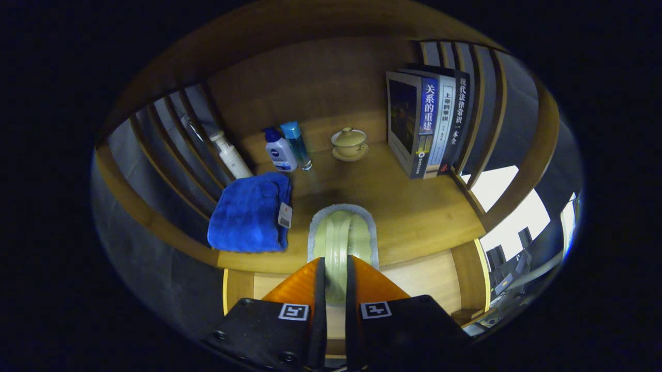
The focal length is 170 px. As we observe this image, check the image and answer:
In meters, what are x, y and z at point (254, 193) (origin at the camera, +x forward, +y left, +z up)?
(0.292, 0.152, -0.001)

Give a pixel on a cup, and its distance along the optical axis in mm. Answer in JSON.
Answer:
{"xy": [349, 143], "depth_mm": 364}

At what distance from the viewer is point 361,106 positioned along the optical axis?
0.367 m

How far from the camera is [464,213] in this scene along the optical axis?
0.256 m

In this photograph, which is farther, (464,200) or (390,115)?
(390,115)

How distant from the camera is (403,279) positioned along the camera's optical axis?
0.302m

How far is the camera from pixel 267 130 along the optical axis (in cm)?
33.2

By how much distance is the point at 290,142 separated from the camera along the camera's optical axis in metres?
0.348

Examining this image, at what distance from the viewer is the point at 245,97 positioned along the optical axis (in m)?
0.307

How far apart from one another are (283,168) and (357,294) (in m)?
0.393

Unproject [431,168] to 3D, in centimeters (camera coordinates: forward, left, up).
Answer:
(31.2, -20.1, 5.8)

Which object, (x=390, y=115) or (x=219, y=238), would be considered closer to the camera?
(x=219, y=238)

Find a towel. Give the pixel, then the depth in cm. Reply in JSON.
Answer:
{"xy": [248, 214], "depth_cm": 26.7}

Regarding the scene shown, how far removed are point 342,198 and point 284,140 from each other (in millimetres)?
203

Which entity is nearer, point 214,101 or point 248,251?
point 248,251

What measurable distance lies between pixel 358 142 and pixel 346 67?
21.3 cm

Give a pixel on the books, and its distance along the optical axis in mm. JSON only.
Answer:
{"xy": [426, 124], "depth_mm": 231}

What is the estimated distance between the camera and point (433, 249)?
9.01 inches

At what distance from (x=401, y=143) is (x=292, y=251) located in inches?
13.31

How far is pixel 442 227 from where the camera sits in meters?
0.251
